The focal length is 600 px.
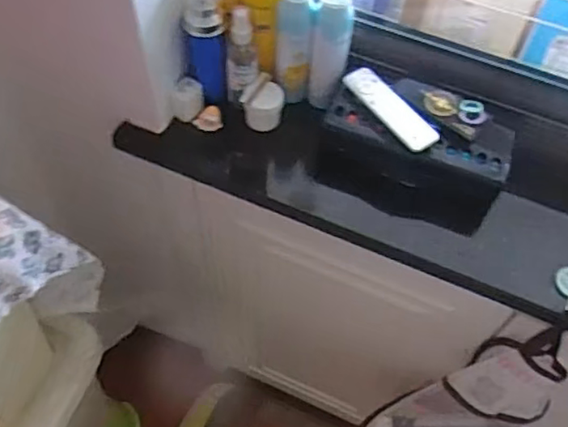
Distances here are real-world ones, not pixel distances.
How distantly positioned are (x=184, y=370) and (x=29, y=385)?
0.634 metres

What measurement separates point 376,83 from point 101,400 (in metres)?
0.795

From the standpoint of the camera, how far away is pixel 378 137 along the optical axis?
0.708 m

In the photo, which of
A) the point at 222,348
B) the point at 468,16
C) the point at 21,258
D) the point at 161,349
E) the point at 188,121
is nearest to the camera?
the point at 21,258

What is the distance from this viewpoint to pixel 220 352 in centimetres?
129.1

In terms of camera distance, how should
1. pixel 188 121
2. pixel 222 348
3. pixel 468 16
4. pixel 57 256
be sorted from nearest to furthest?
pixel 57 256 → pixel 188 121 → pixel 468 16 → pixel 222 348

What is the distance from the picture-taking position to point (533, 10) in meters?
0.864

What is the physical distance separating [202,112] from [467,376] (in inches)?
18.64

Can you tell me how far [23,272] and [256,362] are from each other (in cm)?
77.0

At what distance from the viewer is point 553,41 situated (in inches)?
34.45

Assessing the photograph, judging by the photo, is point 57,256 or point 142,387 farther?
point 142,387

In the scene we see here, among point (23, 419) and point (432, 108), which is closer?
point (432, 108)

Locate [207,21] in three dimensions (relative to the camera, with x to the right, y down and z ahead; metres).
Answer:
(-0.088, -0.221, 0.699)

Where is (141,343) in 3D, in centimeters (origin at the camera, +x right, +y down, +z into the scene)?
(-33.5, 30.3, 140.8)

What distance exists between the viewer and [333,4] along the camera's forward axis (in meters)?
0.669

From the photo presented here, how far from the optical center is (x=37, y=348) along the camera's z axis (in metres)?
0.836

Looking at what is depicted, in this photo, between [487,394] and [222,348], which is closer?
[487,394]

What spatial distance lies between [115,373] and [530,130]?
1036 millimetres

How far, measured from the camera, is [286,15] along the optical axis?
69.3 cm

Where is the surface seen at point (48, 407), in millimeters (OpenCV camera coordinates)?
(-335, 276, 851)

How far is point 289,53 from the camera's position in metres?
0.739

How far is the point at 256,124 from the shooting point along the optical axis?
771mm

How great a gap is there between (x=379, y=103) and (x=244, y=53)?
0.562ft
